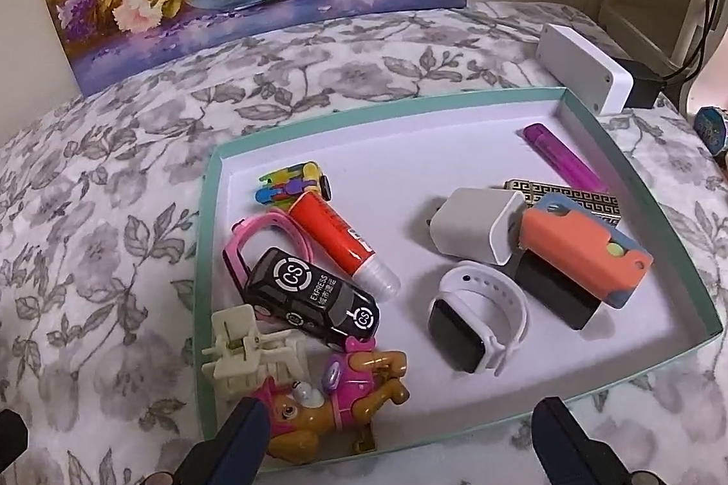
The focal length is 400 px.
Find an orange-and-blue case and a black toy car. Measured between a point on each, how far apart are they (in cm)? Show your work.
Orange-and-blue case: pixel (584, 248), depth ≈ 17.8 cm
Black toy car: pixel (313, 300), depth ≈ 18.9 cm
Offset in the image plane ≈ 13.4 cm
Depth offset = 18.9 - 17.8 = 1.1 cm
Distance = √(offset in the image plane² + depth offset²) = √(13.4² + 1.1²) = 13.4 cm
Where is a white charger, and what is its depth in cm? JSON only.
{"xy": [474, 226], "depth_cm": 20.2}
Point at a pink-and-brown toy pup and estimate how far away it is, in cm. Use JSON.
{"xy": [336, 402], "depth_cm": 17.5}
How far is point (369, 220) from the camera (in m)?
0.253
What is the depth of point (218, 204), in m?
0.255
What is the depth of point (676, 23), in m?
0.456
